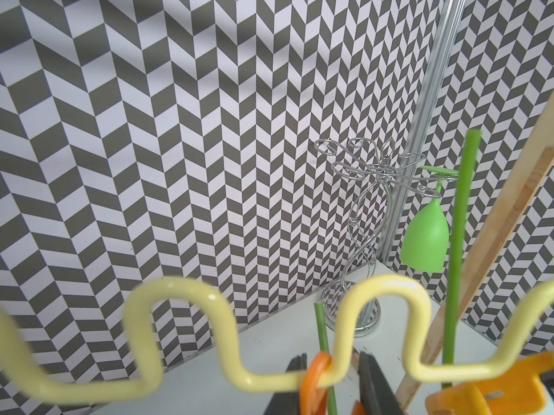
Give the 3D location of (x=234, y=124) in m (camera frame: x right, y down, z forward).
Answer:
(-0.052, -0.101, 0.344)

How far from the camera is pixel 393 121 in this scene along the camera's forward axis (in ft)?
1.689

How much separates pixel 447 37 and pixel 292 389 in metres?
0.649

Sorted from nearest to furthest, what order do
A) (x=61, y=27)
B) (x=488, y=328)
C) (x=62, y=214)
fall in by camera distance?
(x=61, y=27) < (x=62, y=214) < (x=488, y=328)

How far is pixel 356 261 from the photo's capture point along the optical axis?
0.649m

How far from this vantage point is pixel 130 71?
27.5cm

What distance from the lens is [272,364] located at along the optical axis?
1.397ft

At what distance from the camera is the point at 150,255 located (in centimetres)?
35.7

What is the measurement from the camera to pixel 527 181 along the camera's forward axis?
180 mm

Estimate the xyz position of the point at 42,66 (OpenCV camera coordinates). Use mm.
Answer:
(-189, -107, 249)

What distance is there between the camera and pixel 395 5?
0.394 metres

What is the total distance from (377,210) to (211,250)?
43.1 cm

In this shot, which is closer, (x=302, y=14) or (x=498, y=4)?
(x=302, y=14)

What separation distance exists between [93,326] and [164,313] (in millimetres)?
79

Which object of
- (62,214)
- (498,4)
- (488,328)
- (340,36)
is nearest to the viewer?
(62,214)

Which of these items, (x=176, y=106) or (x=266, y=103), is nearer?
(x=176, y=106)

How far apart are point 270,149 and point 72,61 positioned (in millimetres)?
216

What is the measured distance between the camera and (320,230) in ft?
1.729

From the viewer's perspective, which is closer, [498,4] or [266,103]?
[266,103]

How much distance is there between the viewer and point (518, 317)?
76mm

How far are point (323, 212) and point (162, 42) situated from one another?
35.7cm

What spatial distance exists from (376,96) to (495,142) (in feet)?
0.877

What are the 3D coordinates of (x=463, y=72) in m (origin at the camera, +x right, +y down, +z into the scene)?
(0.394, -0.269, 0.472)
